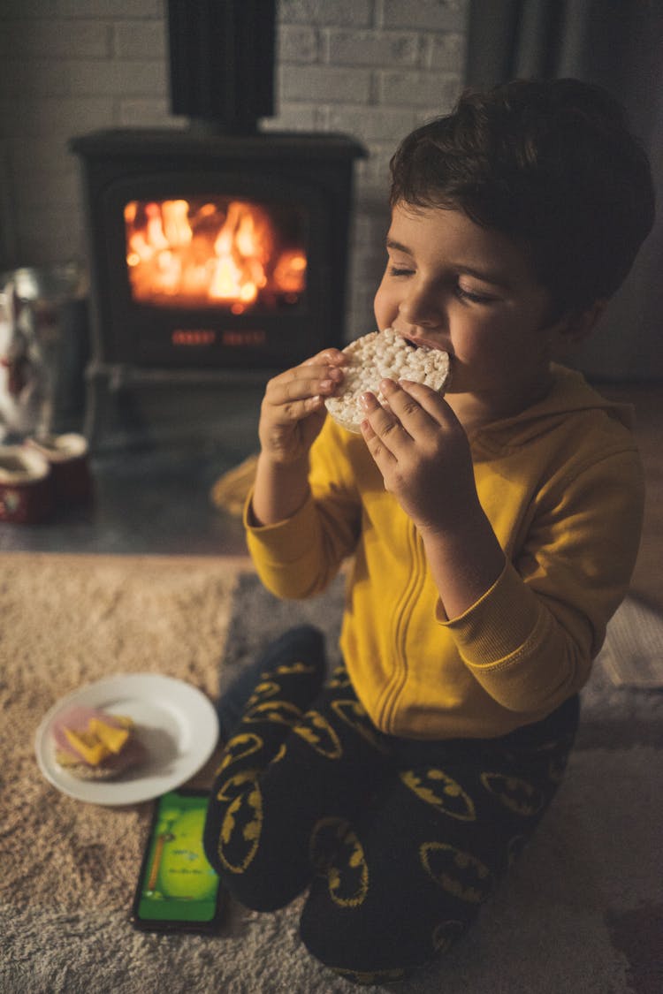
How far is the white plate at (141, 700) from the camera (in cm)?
114.9
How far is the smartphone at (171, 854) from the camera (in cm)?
96.8
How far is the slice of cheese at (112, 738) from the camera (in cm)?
107.7
